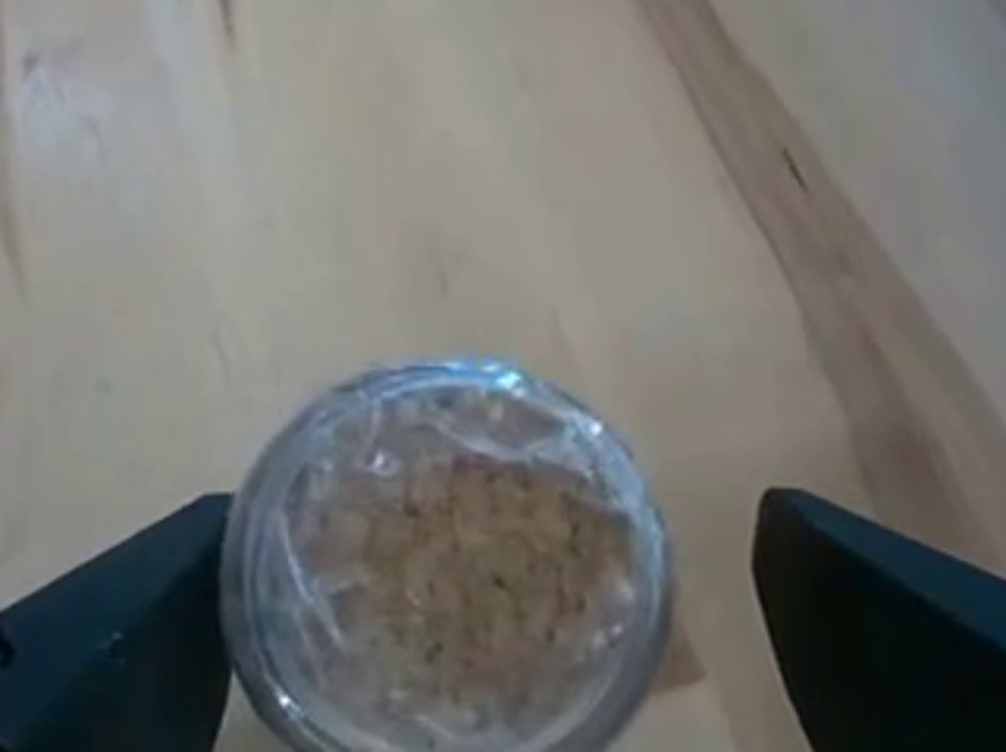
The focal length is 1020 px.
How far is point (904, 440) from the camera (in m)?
0.143
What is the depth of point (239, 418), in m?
0.144
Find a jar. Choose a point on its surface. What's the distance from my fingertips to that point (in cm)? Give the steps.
Where the fingertips would meet: at (524, 546), depth ≈ 10.9 cm
Jar: at (446, 584), depth ≈ 8.0 cm
Forward = object depth - fingertip depth = 8.0 - 10.9 = -2.9 cm
Right of the fingertips ≈ -0.9 cm
Down from the fingertips ≈ -0.2 cm
Total distance = √(forward² + right² + down²) = √((-2.9)² + (-0.9)² + (-0.2)²) = 3.0 cm
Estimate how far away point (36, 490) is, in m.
0.140
